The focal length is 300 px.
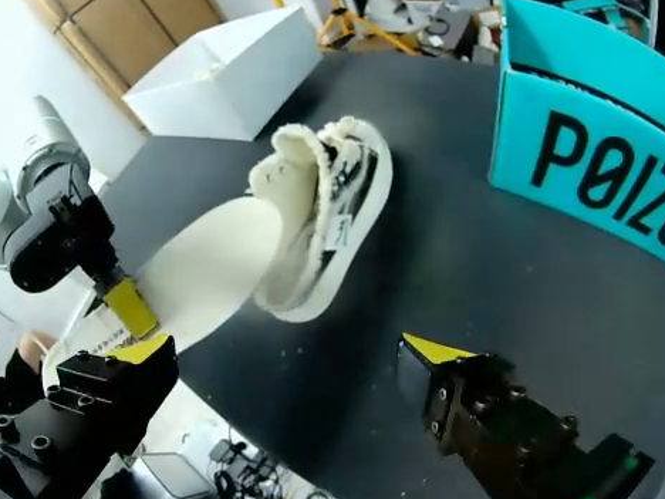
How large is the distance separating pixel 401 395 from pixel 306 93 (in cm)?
52.0

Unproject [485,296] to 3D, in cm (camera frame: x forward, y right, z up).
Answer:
(26.8, 15.2, -4.7)

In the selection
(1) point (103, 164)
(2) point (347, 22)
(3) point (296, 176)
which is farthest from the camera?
(2) point (347, 22)

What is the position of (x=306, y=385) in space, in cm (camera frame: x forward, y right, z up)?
(27.1, -2.2, -13.3)

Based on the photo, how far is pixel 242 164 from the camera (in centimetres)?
45.9

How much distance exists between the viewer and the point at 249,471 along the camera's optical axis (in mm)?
718

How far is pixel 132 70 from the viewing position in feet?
3.210

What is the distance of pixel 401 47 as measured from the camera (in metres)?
1.728

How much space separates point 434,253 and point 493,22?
1824 millimetres

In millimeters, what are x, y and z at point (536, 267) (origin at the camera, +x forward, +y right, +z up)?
(263, 216, -22)

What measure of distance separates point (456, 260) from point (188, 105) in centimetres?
49.7

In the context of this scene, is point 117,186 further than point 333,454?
Yes

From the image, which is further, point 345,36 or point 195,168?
point 345,36

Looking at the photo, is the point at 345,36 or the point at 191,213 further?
the point at 345,36

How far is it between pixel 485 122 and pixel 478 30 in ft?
5.416

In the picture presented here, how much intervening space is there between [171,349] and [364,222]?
24.6 cm

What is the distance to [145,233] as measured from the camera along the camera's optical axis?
447 mm

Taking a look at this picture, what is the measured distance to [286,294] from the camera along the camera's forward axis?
0.277 m

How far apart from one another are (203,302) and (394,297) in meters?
0.182

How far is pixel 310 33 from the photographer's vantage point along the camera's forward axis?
1.687 feet

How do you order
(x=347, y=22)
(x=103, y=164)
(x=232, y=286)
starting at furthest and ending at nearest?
(x=347, y=22) → (x=103, y=164) → (x=232, y=286)

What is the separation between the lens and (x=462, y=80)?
1.408 feet

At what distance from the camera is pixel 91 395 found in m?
0.060
